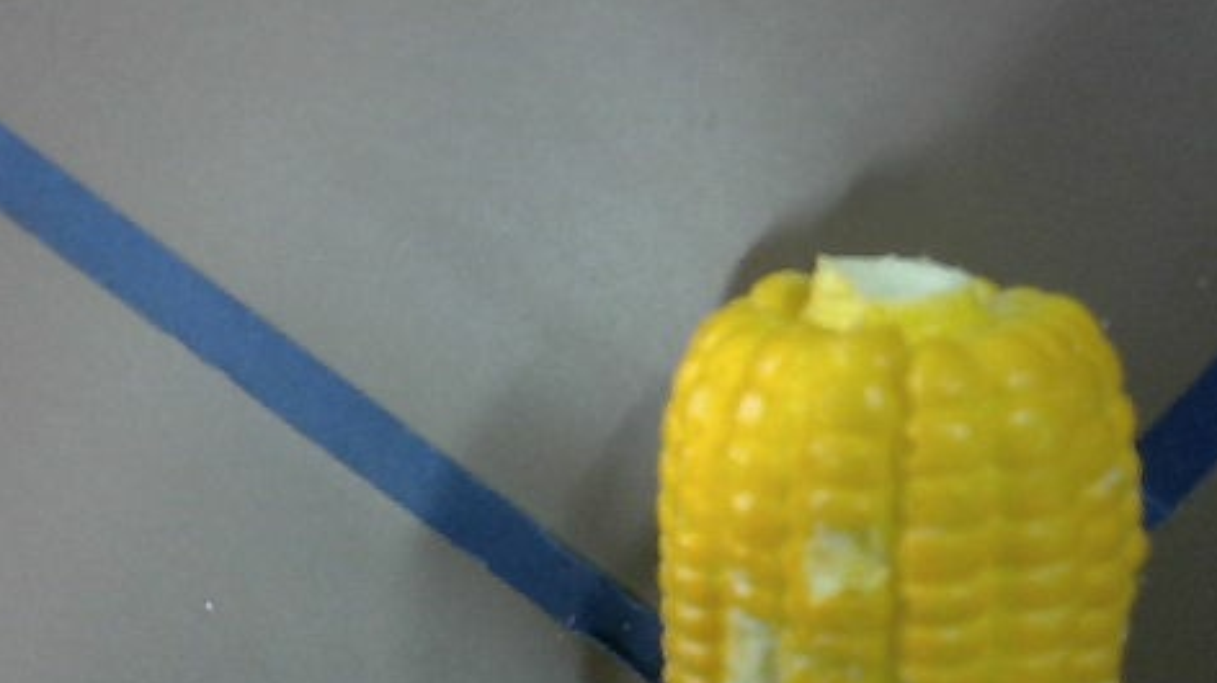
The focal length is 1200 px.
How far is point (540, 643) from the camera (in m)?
0.168
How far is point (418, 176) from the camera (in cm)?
15.1
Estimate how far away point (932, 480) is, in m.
0.110
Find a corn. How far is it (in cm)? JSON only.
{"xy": [901, 542], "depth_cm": 11.1}
